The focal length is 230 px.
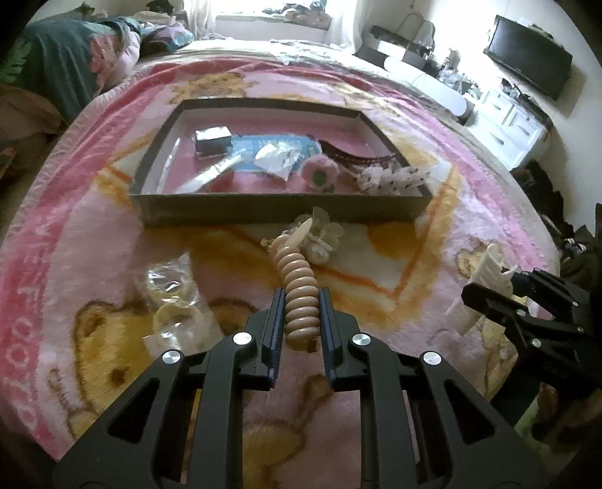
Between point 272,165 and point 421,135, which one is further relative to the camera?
point 421,135

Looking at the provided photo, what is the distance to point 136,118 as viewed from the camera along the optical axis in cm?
29.5

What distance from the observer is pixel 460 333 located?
143 mm

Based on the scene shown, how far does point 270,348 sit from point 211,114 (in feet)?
1.141

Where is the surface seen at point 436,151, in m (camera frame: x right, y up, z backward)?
(0.300, 0.196, -0.421)

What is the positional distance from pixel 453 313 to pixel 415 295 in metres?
0.044

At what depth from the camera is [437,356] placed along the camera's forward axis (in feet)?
0.210

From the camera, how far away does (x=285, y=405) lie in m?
0.115

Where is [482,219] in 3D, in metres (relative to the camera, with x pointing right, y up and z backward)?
(0.308, 0.034, -0.305)

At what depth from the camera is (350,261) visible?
7.75 inches

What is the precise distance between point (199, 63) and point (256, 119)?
394 mm

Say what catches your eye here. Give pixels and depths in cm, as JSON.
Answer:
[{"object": "beige spiral clip", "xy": [300, 297], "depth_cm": 11.0}, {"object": "tray", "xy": [285, 213], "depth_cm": 19.4}]

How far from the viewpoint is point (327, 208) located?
20.1cm

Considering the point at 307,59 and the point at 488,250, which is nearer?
the point at 488,250

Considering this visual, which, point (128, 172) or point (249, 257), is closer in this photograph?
point (249, 257)

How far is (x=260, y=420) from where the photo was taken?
0.107 meters

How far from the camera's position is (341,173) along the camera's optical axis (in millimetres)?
250

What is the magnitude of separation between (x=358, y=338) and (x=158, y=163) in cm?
25.1
